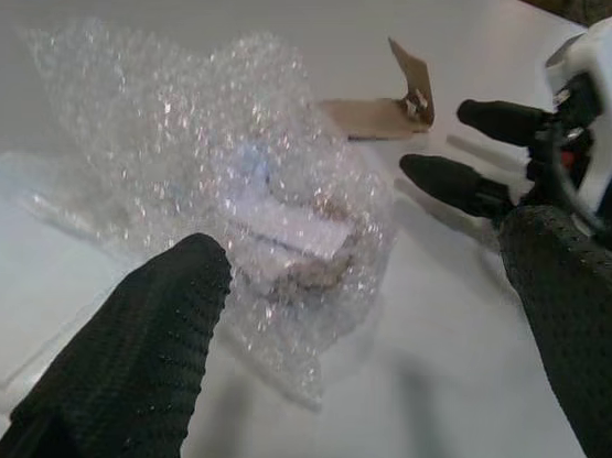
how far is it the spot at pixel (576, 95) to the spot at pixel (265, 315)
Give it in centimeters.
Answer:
~17.0 centimetres
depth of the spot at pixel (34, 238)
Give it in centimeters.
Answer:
~19.9 centimetres
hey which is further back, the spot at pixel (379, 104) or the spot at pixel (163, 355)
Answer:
the spot at pixel (379, 104)
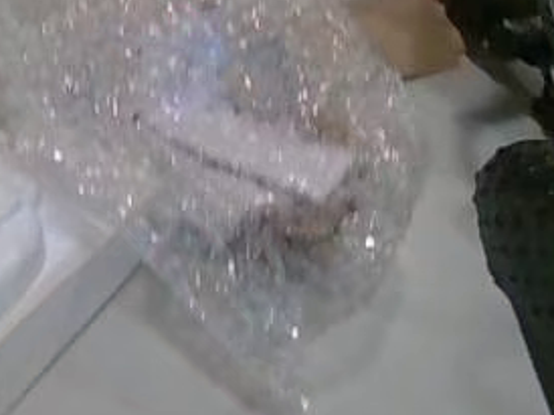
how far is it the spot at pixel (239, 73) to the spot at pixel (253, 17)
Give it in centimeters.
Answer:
~2.4 centimetres
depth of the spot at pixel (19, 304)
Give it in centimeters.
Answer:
~21.2 centimetres
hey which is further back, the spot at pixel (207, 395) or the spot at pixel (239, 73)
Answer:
the spot at pixel (239, 73)
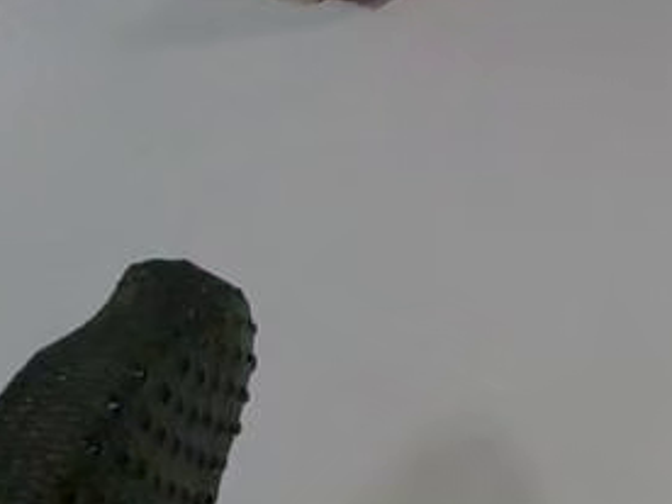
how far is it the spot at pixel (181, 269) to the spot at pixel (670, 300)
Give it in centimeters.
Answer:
~11.0 centimetres
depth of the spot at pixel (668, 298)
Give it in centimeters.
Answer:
~17.7 centimetres
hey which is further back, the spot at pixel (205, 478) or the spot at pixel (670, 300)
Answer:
the spot at pixel (670, 300)
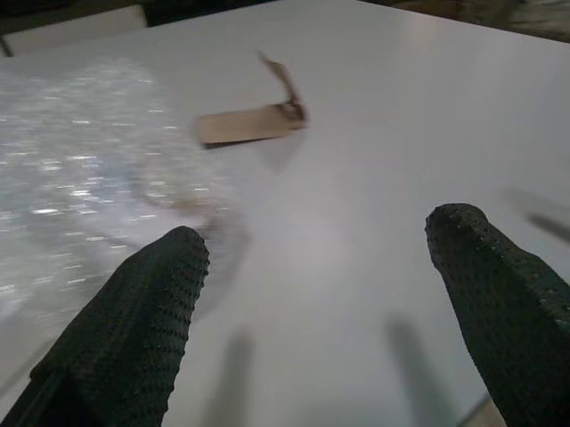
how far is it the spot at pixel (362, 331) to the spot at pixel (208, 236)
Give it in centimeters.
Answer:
~9.7 centimetres
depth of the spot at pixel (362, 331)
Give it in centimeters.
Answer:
~17.4 centimetres
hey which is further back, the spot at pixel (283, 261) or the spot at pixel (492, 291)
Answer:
the spot at pixel (283, 261)
